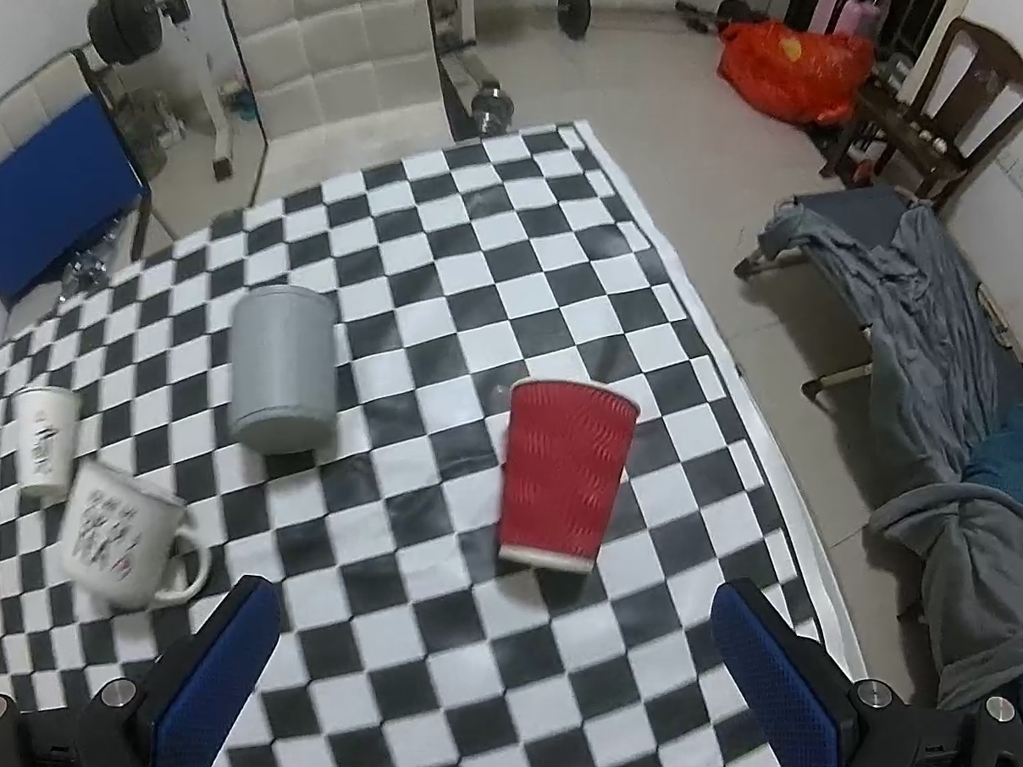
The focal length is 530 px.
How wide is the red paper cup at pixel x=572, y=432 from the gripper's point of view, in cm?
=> ~7 centimeters.
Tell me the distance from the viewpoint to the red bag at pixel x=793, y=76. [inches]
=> ~56 inches.
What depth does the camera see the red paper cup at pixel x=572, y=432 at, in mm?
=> ~312 millimeters.
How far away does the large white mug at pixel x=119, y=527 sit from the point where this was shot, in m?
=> ~0.28 meters.
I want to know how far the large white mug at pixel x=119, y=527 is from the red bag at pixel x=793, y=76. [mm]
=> ~2301 millimeters.
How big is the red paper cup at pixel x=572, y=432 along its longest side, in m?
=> ~0.11 meters.
